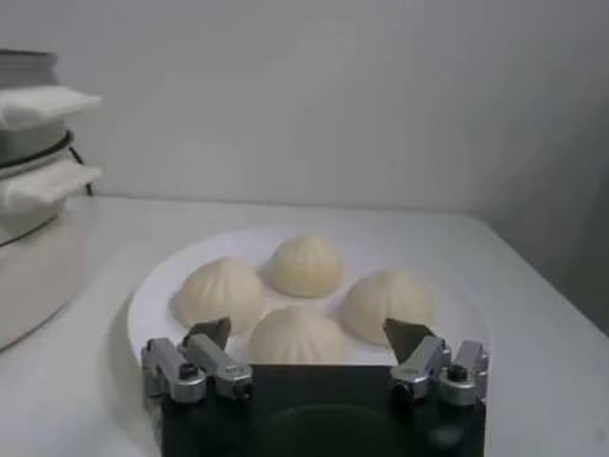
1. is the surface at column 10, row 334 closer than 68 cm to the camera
yep
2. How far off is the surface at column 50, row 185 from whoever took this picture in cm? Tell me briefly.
Close to 30.5 cm.
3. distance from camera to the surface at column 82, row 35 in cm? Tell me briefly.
Looks like 55.0 cm.
